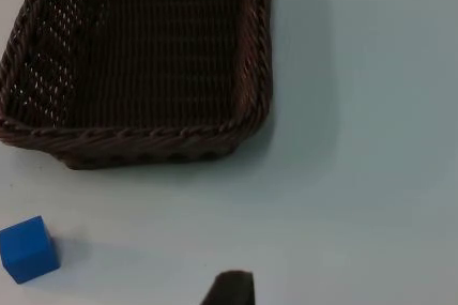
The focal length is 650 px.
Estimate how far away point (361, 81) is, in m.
0.540
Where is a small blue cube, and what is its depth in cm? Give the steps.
Location: (28, 250)
Opposite edges: (16, 223), (37, 276)
Size in pixels = √((37 - 16)² + (276 - 223)²) = 57 px
Physical size ≈ 3.7 cm
Depth = focal length × physical size / size in pixels = 650 × 3.7 / 57 = 42.2 cm
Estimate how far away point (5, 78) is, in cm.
45.2
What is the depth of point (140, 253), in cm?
44.2
